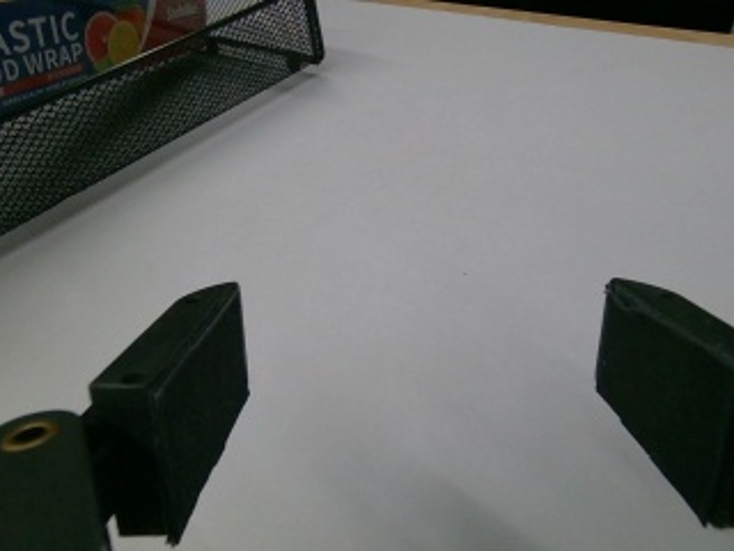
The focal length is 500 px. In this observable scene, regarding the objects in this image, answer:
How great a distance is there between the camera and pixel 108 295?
223 millimetres

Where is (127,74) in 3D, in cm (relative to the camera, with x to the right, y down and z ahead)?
(-12.7, -10.7, 26.7)

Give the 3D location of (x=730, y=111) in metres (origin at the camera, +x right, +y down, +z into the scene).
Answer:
(0.192, -0.087, 0.256)

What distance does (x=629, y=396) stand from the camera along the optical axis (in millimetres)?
88

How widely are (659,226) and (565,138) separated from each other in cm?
7.8

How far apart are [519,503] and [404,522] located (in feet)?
0.104

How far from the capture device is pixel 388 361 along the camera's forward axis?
0.573 ft

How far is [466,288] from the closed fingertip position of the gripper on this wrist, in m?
0.086

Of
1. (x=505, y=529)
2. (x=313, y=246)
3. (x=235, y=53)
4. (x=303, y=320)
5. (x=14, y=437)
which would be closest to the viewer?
(x=14, y=437)

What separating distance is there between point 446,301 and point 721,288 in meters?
0.100

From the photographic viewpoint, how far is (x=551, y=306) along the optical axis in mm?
182

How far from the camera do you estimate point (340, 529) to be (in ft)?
0.449

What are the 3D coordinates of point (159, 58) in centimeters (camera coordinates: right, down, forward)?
(-11.4, -11.9, 27.6)

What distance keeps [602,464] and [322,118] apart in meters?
0.251

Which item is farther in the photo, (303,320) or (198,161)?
(198,161)

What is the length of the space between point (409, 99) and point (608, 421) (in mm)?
234

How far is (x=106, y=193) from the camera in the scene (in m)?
0.285

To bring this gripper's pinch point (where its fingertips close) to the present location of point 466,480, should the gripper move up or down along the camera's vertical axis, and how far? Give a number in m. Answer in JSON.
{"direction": "down", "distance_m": 0.052}

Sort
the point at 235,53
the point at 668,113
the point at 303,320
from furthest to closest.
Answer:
the point at 235,53, the point at 668,113, the point at 303,320

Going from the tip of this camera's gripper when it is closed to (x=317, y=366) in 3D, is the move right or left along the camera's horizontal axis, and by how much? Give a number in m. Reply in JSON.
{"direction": "left", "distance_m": 0.029}

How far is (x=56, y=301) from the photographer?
0.739 feet

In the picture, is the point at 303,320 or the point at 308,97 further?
the point at 308,97

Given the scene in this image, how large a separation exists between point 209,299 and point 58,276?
190 millimetres

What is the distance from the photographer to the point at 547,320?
0.178 m

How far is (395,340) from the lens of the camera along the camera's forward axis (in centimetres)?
18.1

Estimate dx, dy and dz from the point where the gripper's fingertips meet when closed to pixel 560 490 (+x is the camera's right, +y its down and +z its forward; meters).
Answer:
(0.042, 0.053, 0.023)
